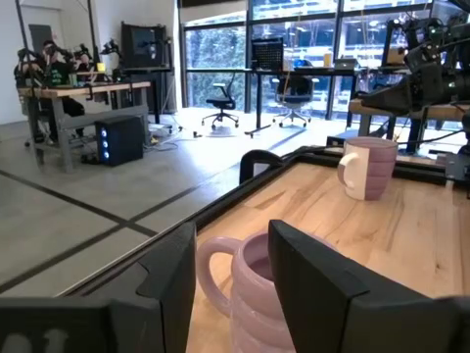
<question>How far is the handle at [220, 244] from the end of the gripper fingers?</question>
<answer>approximately 6.9 inches</answer>
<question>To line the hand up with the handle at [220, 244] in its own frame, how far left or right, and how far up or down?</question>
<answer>0.3 inches to the right, 3.7 inches down</answer>
